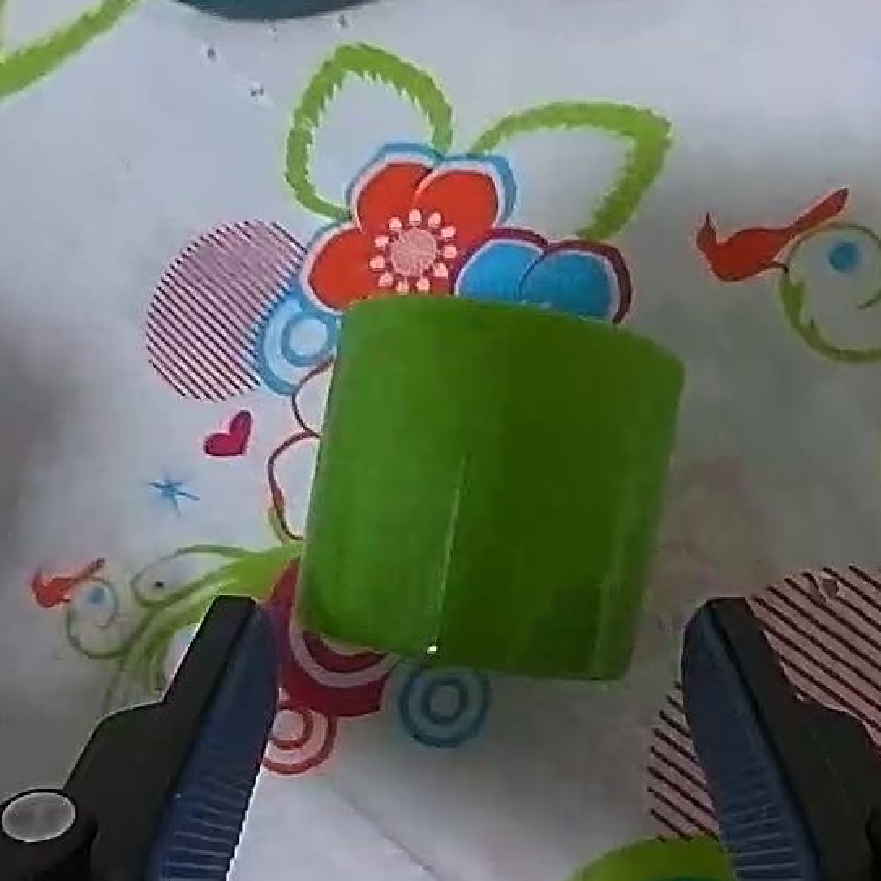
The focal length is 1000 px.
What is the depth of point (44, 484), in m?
0.186
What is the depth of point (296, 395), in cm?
18.3
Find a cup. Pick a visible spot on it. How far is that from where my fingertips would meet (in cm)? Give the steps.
Where the fingertips would meet: at (485, 646), depth ~ 12.9 cm
Cup: at (492, 487), depth ~ 12.1 cm
Forward = object depth - fingertip depth = 12.1 - 12.9 = -0.8 cm
Right of the fingertips ~ 0.1 cm
Down from the fingertips ~ -2.2 cm
Straight-line distance = sqrt(forward**2 + right**2 + down**2) = sqrt((-0.8)**2 + 0.1**2 + (-2.2)**2) = 2.3 cm
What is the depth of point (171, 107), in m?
0.209
